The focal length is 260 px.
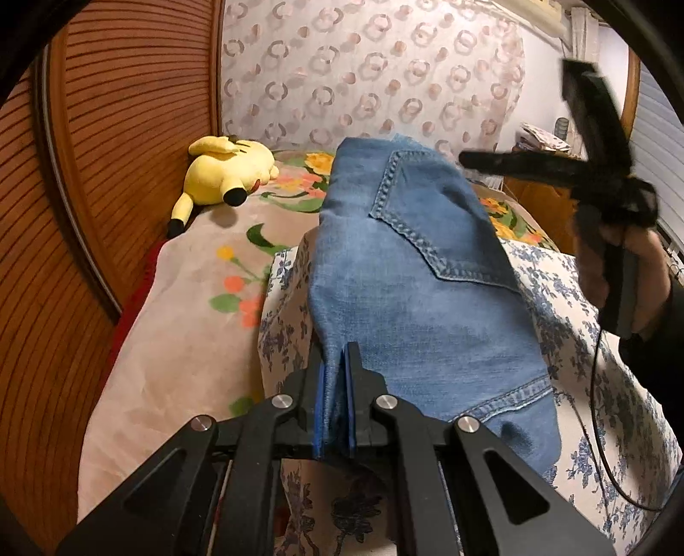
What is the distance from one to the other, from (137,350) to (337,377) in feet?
1.572

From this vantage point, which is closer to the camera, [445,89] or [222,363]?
[222,363]

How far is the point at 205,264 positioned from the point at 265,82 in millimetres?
1595

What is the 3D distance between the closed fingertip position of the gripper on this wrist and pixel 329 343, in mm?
29

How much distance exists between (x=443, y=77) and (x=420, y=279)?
1.997 m

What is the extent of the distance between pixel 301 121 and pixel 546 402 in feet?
6.390

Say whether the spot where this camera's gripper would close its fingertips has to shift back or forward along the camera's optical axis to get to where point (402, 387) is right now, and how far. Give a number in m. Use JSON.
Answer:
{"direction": "back", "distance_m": 0.033}

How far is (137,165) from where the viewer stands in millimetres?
425

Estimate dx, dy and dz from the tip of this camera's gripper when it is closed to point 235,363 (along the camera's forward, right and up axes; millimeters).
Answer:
(262, -159, -88)

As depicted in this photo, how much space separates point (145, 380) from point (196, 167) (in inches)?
22.26

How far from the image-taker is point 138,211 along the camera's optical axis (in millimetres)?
467

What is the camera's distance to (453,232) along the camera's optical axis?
0.556 ft

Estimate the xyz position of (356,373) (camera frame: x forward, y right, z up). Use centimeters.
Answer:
(9.0, 0.8, -3.0)

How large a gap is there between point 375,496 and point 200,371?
370 mm

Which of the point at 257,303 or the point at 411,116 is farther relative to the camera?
the point at 411,116

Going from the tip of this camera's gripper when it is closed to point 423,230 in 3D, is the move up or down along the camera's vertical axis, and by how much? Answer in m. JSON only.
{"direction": "up", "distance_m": 0.072}

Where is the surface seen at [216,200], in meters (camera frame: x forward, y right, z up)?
(0.655, -0.327, 0.242)

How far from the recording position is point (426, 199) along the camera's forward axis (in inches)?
7.38

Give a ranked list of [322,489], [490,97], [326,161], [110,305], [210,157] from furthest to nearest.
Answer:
[490,97] > [326,161] > [210,157] > [110,305] > [322,489]

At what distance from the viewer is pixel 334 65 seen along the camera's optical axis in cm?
128.3

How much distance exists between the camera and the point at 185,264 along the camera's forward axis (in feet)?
1.666

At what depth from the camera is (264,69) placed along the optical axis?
1275 millimetres

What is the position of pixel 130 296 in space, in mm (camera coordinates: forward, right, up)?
(465, -460, -20)

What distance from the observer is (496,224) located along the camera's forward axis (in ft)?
3.056

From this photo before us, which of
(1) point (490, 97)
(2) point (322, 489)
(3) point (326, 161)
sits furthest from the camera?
(1) point (490, 97)

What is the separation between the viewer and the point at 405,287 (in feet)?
0.435

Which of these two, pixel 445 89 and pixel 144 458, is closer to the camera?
pixel 144 458
